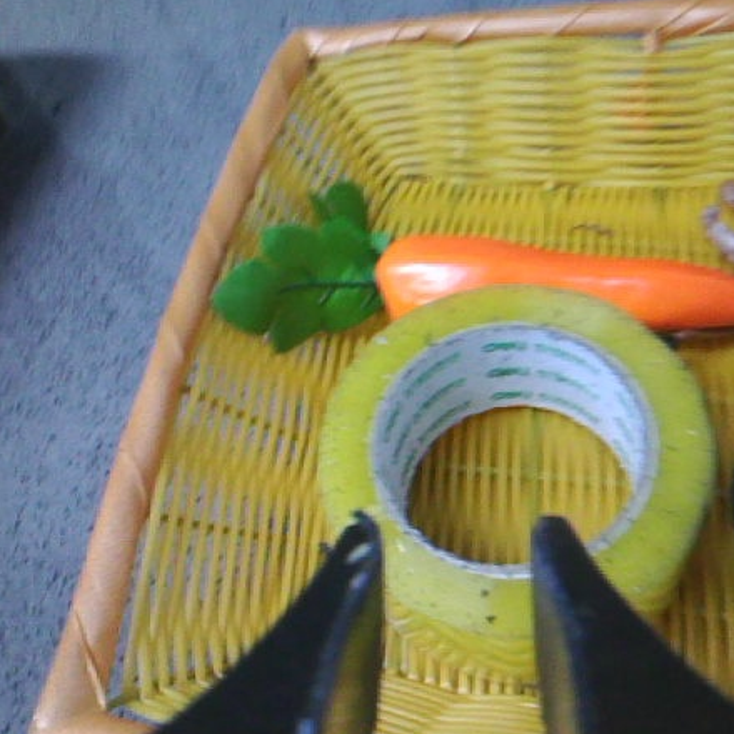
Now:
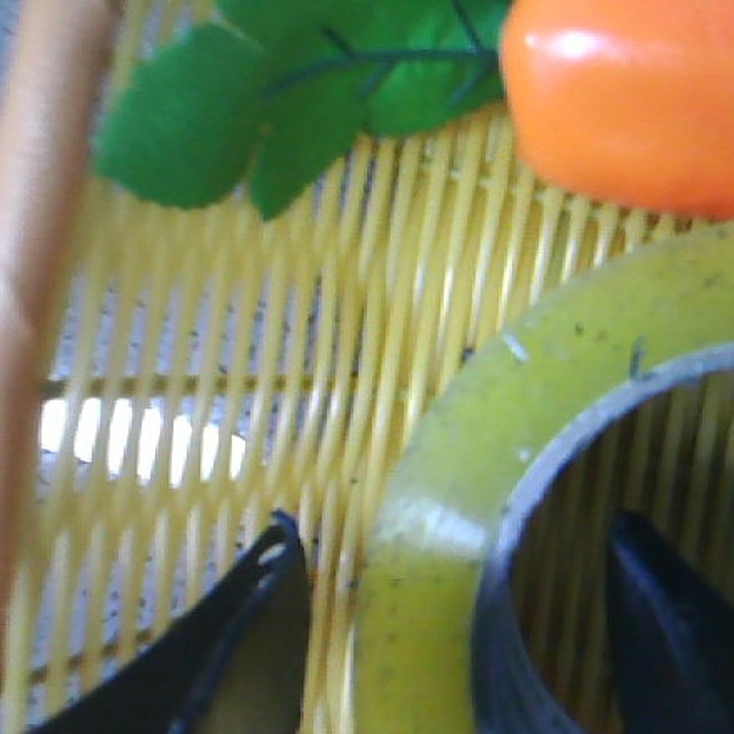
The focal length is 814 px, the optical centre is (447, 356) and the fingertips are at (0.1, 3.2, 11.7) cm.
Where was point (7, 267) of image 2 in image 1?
[177, 332]
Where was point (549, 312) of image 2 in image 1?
[394, 329]
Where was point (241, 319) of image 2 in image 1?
[264, 394]
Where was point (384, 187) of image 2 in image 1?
[333, 355]
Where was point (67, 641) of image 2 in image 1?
[178, 508]
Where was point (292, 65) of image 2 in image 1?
[290, 283]
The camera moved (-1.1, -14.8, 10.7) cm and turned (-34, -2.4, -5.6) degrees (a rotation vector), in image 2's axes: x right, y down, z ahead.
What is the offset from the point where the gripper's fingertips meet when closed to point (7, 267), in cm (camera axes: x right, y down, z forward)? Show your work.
Match in image 1: (177, 332)
Lens distortion: small
Corrected for the turn = (177, 332) rotated by (34, 2.4, 5.6) degrees = (188, -258)
Shift in y = -258 - 267 = -525 px
Pixels from centre = -258 - 356 = -614 px
Depth = (focal length * move down - pixels from centre * move ahead) / shift = (814 * (-14.8) - (-614) * 10.7) / (-525) = (-12047.2 - (-6569.8)) / (-525) = -5477.4 / (-525) = 10.4 cm
Right of the camera = (x - centre x) * depth / focal length = (7 - 447) * 10.4 / 814 = -5.6 cm
Down from the camera = (y - centre y) * depth / focal length = (267 - 356) * 10.4 / 814 = -1.1 cm
Offset = (right, down, depth) - fingertips = (-5.6, -1.1, 10.4) - (0.1, 3.2, 11.7) = (-5.7, -4.3, -1.3) cm
Between the fingers? no
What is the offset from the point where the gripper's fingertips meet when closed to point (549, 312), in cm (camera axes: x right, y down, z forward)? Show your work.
Match in image 1: (394, 329)
Lens distortion: small
Corrected for the turn = (394, 329) rotated by (34, 2.4, 5.6) degrees = (452, -237)
Shift in y = -237 - 312 = -549 px
Pixels from centre = -237 - 356 = -593 px
Depth = (focal length * move down - pixels from centre * move ahead) / shift = (814 * (-14.8) - (-593) * 10.7) / (-549) = (-12047.2 - (-6345.1)) / (-549) = -5702.1 / (-549) = 10.4 cm
Right of the camera = (x - centre x) * depth / focal length = (549 - 447) * 10.4 / 814 = 1.3 cm
Down from the camera = (y - centre y) * depth / focal length = (312 - 356) * 10.4 / 814 = -0.6 cm
Offset = (right, down, depth) - fingertips = (1.3, -0.6, 10.4) - (0.1, 3.2, 11.7) = (1.2, -3.8, -1.3) cm
Between the fingers? no
